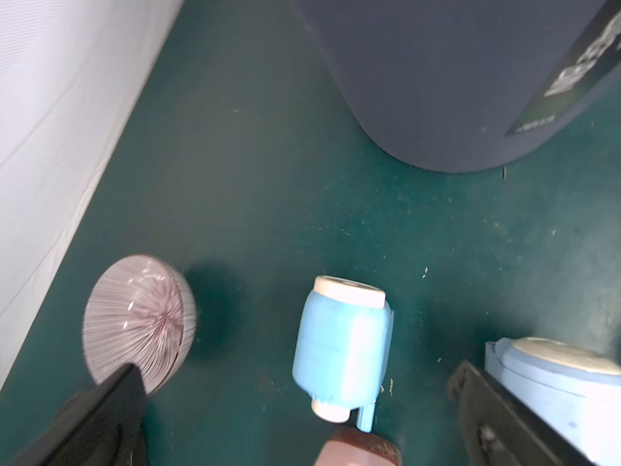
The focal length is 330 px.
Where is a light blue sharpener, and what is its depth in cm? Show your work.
Position in the image: (345, 331)
Edges: (297, 341), (386, 363)
Span in the image = √((386 − 297)² + (363 − 341)²) = 92 px
Actual span ≈ 6.0 cm
Depth = focal length × actual span ÷ span in the image = 330 × 6.0 ÷ 92 = 21.5 cm
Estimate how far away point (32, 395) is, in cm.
38.4
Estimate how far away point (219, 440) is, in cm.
29.7
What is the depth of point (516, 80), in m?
0.12
